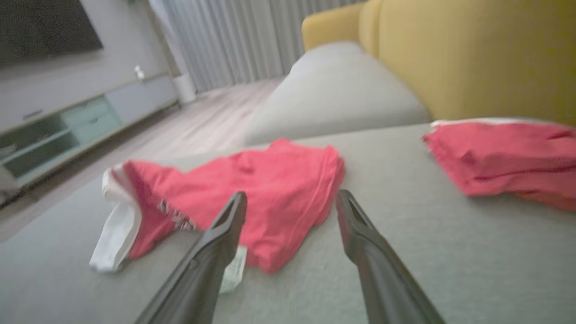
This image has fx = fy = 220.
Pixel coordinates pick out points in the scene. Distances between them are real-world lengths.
The estimated distance from the spot at x=176, y=99 to the spot at x=438, y=86 is 10.3 ft.
Measured point to point, the spot at x=234, y=22 and the spot at x=471, y=204 are 13.3 ft apart.
From the viewpoint of this photo, the spot at x=471, y=204 is 0.8 ft away.
Of the spot at x=176, y=99 and the spot at x=438, y=86, the one nearer the lens is the spot at x=438, y=86.
